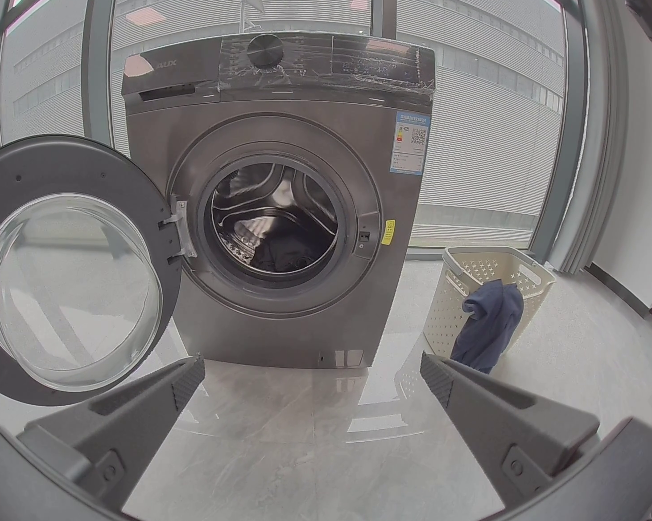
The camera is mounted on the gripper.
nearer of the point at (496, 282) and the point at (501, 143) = point at (496, 282)
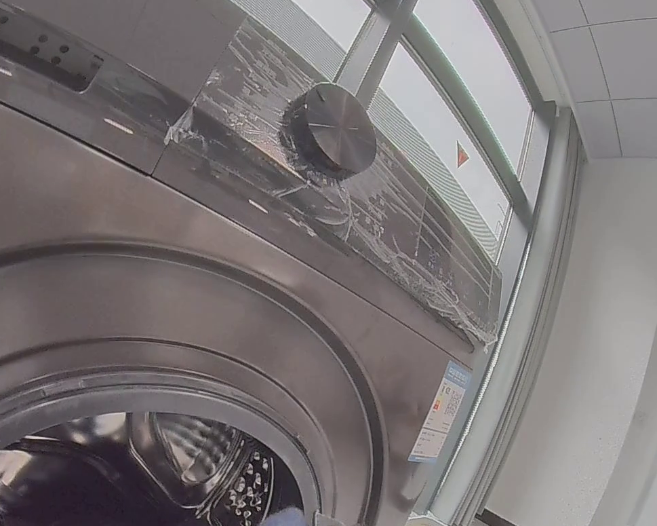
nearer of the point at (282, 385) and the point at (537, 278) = point at (282, 385)
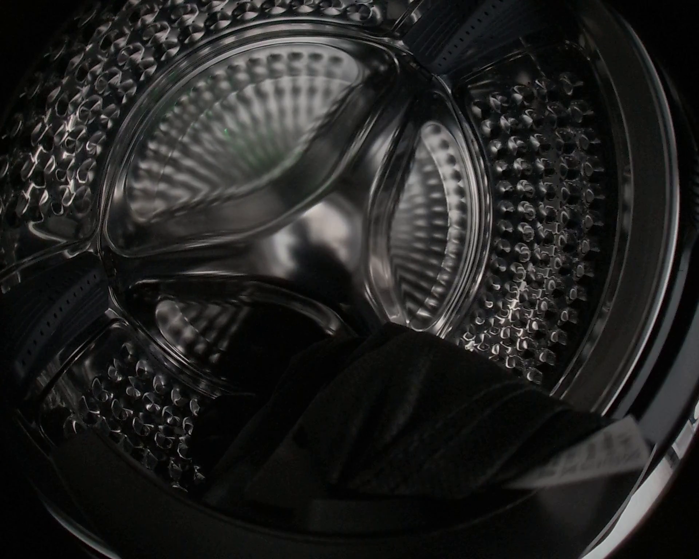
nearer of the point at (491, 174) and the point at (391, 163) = point at (391, 163)
